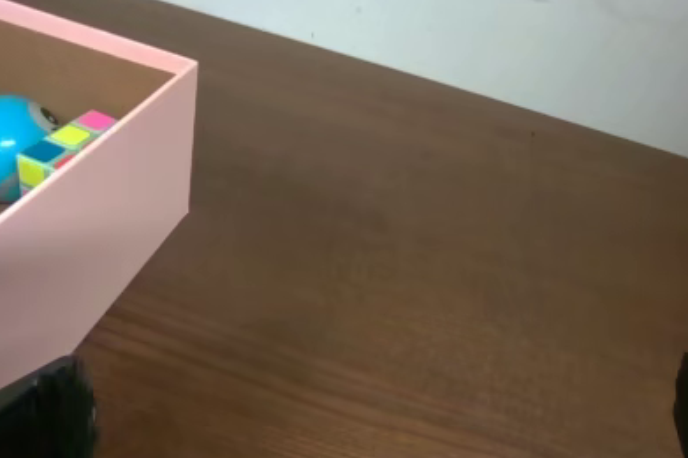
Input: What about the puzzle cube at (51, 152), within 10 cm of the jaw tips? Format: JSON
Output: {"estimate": false}
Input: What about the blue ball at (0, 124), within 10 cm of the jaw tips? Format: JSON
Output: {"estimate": false}
